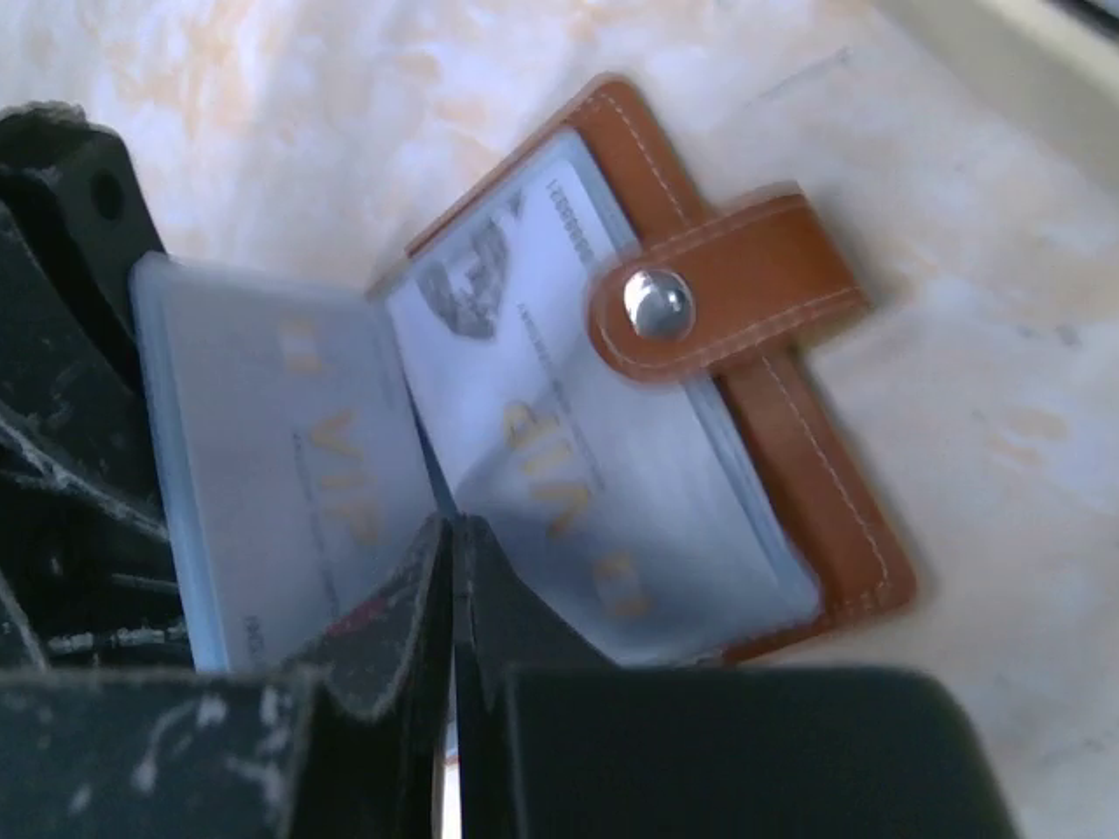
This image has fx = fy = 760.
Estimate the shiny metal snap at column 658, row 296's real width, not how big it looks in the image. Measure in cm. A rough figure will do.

1 cm

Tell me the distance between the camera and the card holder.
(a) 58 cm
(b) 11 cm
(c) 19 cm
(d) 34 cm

(b) 11 cm

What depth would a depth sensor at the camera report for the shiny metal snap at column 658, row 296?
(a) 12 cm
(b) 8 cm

(a) 12 cm

